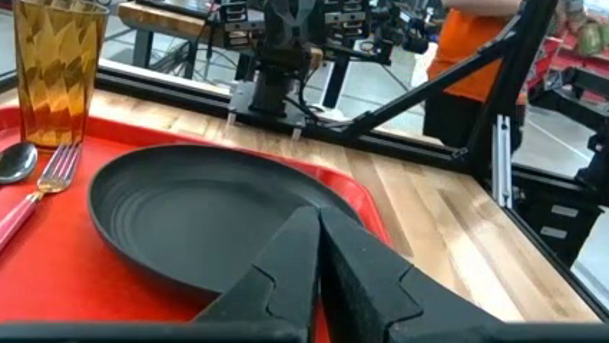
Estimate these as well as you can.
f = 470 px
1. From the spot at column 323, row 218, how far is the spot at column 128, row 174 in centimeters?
Approx. 38.6 centimetres.
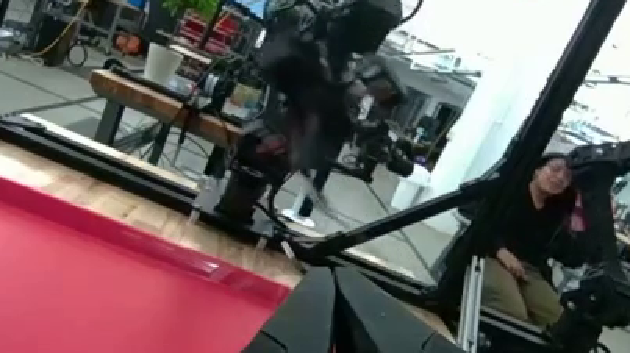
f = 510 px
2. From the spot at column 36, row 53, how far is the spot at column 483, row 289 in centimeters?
Approx. 530.2 centimetres.
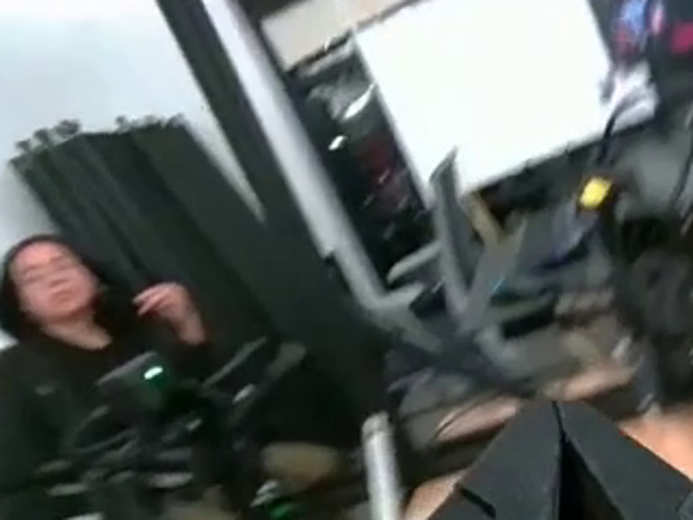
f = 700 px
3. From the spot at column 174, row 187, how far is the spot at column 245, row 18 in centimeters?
Approx. 112.6 centimetres.
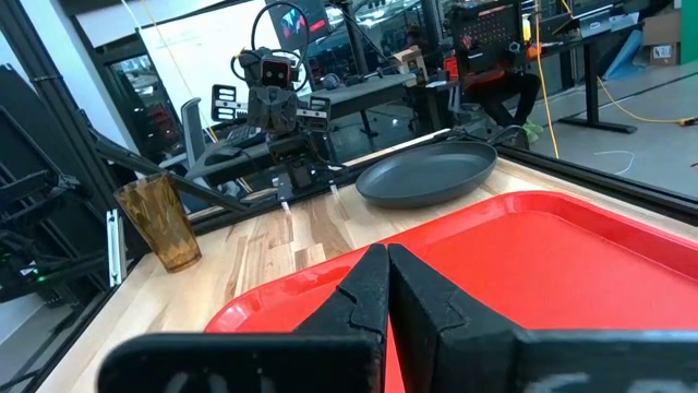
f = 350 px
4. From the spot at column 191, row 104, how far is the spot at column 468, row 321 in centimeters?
Approx. 237.8 centimetres.
